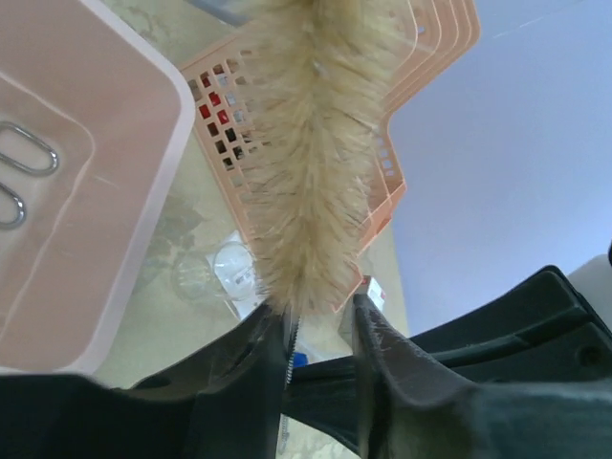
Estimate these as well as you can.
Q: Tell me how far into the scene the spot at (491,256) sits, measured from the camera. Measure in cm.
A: Looking through the camera, the spot at (491,256) is about 74.0cm away.
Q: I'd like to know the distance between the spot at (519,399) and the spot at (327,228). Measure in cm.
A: The estimated distance from the spot at (327,228) to the spot at (519,399) is 8.0cm.
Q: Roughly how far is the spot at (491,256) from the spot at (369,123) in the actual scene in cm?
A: The segment joining the spot at (491,256) and the spot at (369,123) has a length of 72.1cm.
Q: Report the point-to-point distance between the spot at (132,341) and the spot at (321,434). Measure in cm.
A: Taking depth into account, the spot at (132,341) and the spot at (321,434) are 31.2cm apart.
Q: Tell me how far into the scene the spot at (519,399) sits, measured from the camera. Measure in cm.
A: Along the camera's viewing axis, the spot at (519,399) is 3.1cm out.
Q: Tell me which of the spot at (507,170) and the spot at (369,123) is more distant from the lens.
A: Looking at the spot at (507,170) and the spot at (369,123), the one further back is the spot at (507,170).
